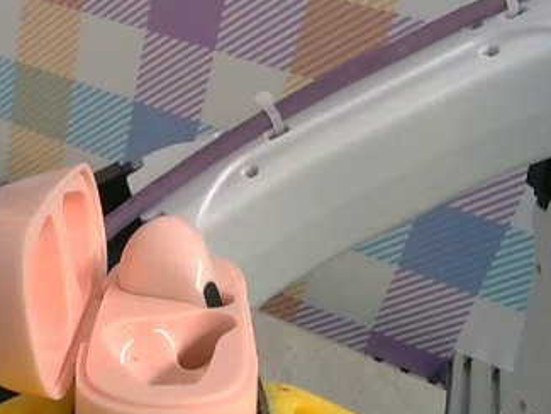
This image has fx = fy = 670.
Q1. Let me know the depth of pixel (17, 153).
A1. around 87.5 cm

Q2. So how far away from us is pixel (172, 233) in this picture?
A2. around 8.9 cm

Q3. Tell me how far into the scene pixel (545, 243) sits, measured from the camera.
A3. around 34.9 cm

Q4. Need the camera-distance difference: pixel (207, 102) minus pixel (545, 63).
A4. around 53.2 cm

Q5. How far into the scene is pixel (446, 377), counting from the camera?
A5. around 77.1 cm

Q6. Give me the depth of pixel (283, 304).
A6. around 83.6 cm

